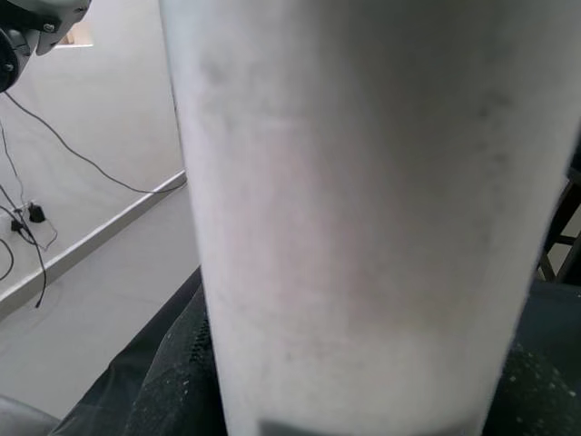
the point at <428, 394> depth value - 0.062 metres
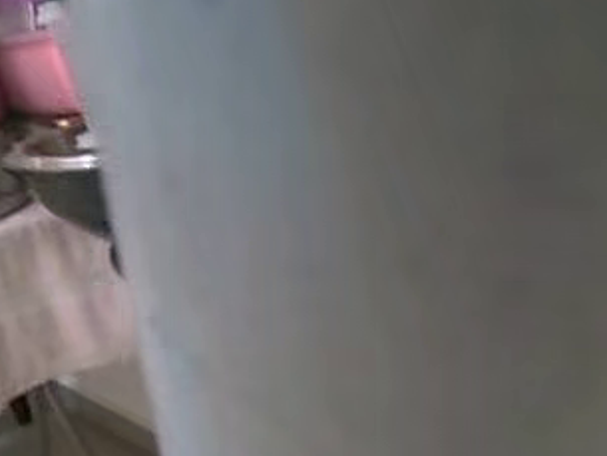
the point at <359, 331> depth value - 0.054 metres
